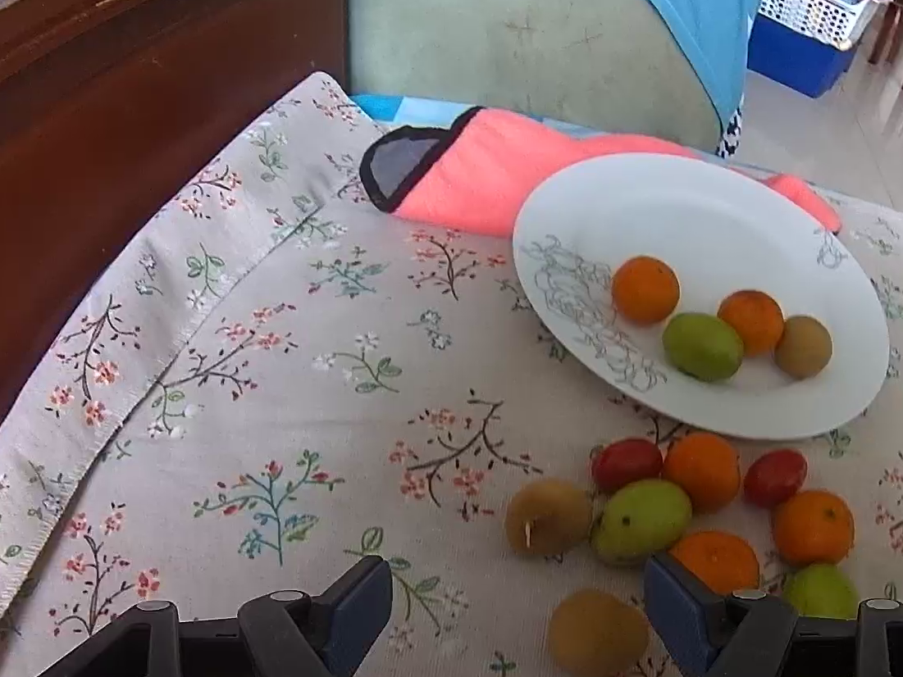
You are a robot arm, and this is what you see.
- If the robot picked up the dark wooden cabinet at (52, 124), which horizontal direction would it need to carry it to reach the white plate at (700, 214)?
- right
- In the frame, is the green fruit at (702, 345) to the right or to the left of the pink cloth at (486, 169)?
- right
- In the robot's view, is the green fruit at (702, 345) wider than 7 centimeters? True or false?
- false
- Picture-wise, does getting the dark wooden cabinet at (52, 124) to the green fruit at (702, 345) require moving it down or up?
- down
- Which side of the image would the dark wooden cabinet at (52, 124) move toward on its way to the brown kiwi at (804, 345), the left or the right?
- right
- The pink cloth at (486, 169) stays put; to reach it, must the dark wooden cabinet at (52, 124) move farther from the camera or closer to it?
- farther
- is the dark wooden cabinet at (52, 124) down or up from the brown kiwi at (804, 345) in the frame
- up
